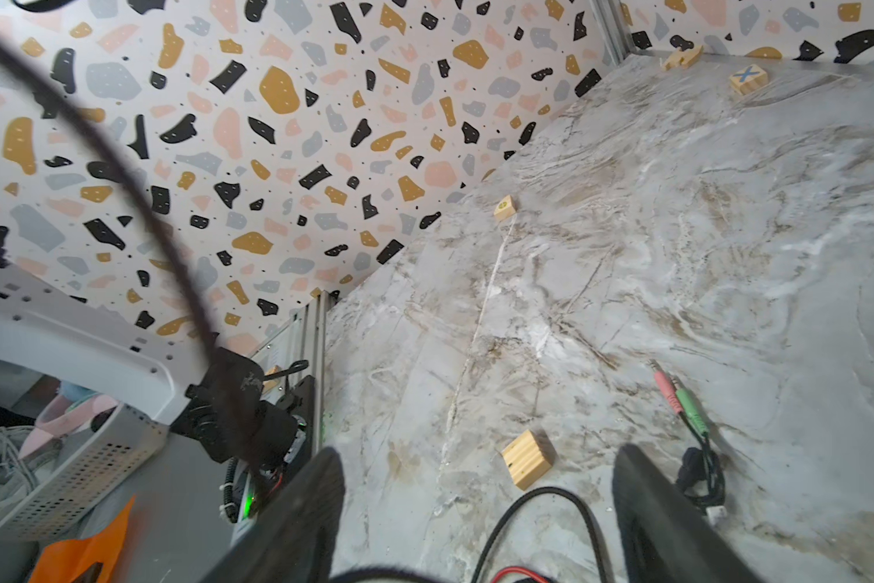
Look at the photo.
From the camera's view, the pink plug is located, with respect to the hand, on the right.
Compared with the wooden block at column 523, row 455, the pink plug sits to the right in the photo.
